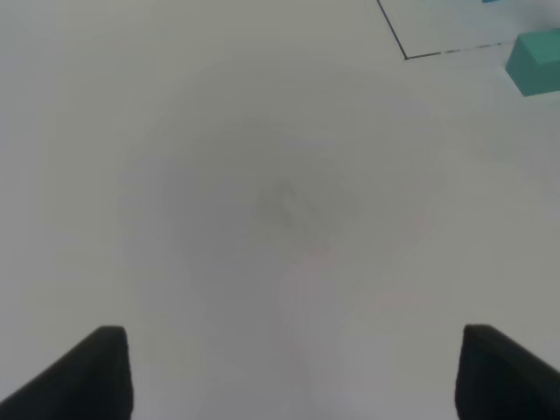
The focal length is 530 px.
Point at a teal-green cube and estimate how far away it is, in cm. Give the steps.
Location: (533, 62)
Opposite edges: (532, 31), (532, 94)
Size in the image = 94 − 31 = 63 px
Actual size ≈ 5.6 cm
Depth = focal length × actual size ÷ size in the image = 530 × 5.6 ÷ 63 = 47.1 cm
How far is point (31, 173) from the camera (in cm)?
45.8
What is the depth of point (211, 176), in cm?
44.7
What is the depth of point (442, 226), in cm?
40.7
